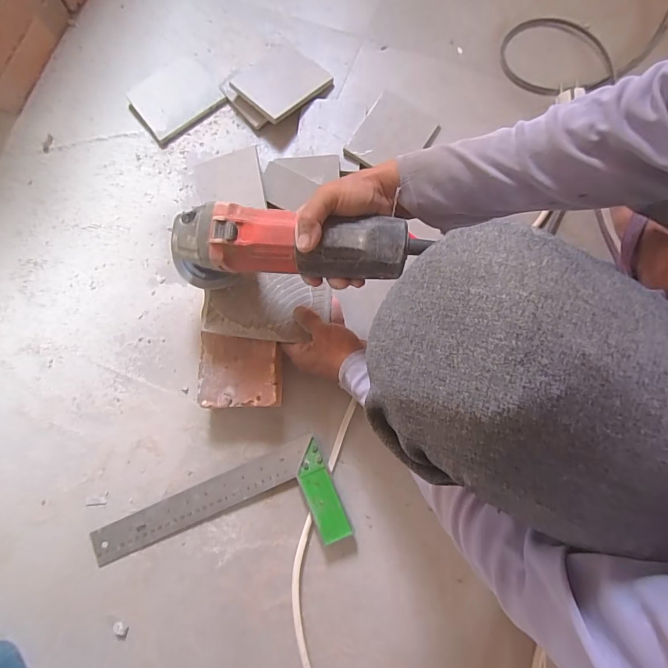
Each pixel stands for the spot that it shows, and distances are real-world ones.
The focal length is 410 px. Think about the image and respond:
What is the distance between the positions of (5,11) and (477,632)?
963 mm

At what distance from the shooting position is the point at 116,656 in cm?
47.2

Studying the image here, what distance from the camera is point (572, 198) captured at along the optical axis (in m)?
0.341

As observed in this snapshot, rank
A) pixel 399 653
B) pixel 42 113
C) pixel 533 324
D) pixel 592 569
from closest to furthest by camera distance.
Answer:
1. pixel 533 324
2. pixel 592 569
3. pixel 399 653
4. pixel 42 113

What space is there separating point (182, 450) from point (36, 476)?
18.5cm

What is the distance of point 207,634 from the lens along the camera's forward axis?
1.579ft

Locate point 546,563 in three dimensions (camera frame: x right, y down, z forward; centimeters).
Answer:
(12.1, 13.1, 23.7)

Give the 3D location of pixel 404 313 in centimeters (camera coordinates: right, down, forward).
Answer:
(3.1, -0.9, 18.3)

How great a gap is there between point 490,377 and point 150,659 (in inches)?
21.88

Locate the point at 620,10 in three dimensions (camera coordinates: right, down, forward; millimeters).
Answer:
(428, -485, 621)

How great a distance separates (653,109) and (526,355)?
0.857 feet

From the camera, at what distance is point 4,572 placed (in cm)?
48.7

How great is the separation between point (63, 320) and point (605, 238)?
0.741 m

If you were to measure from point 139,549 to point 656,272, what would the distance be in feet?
2.319

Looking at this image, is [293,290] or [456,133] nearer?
[293,290]

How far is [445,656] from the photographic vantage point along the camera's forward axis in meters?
0.466

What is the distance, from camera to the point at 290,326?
0.491 metres

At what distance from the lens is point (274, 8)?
615 millimetres

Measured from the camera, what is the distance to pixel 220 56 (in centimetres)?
60.8

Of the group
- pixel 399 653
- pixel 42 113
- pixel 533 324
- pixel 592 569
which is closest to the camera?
pixel 533 324

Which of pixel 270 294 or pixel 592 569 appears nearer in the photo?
pixel 592 569

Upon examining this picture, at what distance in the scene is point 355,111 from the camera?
592mm

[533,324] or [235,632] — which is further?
[235,632]
